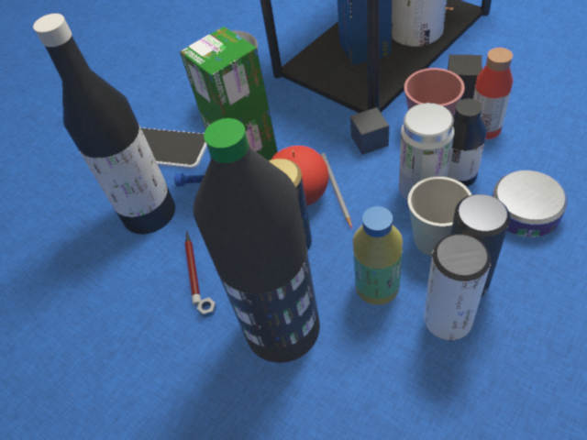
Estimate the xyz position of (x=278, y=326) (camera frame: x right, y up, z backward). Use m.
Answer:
(-0.015, -0.106, -0.551)

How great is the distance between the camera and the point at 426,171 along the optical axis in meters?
0.672

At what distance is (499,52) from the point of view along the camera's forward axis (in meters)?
0.703

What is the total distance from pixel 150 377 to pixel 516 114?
0.615 meters

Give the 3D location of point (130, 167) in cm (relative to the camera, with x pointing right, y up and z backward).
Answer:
(-19.3, 6.3, -66.1)

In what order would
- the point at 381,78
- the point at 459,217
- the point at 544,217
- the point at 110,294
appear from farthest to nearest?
the point at 381,78, the point at 110,294, the point at 544,217, the point at 459,217

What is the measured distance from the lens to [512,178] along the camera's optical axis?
69.4cm

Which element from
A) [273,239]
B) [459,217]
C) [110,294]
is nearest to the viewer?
[273,239]

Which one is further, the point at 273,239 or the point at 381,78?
the point at 381,78

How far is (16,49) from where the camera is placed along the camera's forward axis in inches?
42.15

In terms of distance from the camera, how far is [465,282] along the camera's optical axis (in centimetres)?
51.1

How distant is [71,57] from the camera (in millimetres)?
560

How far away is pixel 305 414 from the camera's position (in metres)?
0.582

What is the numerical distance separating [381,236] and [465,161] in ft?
0.684

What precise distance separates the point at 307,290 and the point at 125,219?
31.2cm

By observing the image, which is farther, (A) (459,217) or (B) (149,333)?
(B) (149,333)

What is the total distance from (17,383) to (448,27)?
0.827 m

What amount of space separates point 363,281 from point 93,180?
451mm

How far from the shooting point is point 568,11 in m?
0.939

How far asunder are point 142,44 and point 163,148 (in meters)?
0.299

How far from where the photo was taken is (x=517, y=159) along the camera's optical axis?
29.82 inches

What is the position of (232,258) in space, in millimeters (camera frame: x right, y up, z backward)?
(-50, -32, -456)
